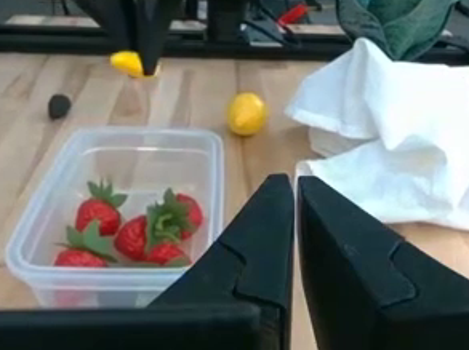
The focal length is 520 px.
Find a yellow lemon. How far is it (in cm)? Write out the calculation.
Location: (247, 109)
Opposite edges: (248, 93), (248, 135)
Apparent span = 135 − 93 = 42 px
Physical span ≈ 4.1 cm
Distance from the camera = focal length × physical span / apparent span = 520 × 4.1 / 42 = 50.8 cm
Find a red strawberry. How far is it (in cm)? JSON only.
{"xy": [168, 254], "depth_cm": 32.8}
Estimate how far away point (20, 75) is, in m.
0.64
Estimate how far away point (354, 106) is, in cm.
44.3
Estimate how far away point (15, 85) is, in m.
0.61
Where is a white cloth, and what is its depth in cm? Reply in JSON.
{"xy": [413, 125], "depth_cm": 41.5}
